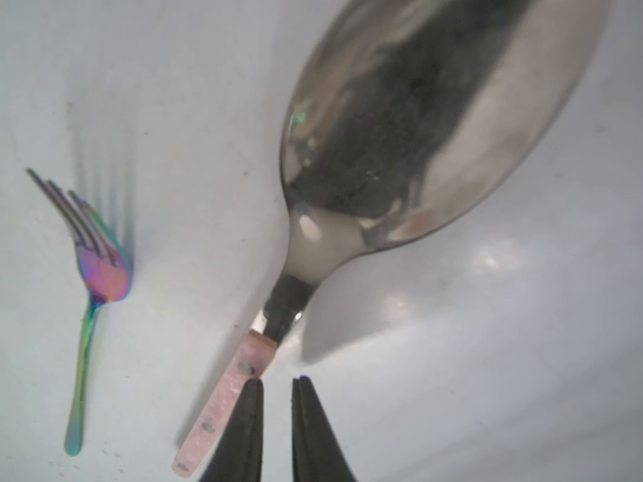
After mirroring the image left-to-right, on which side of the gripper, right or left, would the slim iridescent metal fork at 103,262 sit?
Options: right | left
right

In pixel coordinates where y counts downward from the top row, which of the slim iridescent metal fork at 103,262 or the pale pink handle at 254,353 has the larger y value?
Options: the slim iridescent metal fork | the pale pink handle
the pale pink handle

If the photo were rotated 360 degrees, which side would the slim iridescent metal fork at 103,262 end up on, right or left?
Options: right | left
left

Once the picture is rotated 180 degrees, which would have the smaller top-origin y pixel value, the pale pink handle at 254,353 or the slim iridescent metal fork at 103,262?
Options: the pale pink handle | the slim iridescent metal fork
the pale pink handle

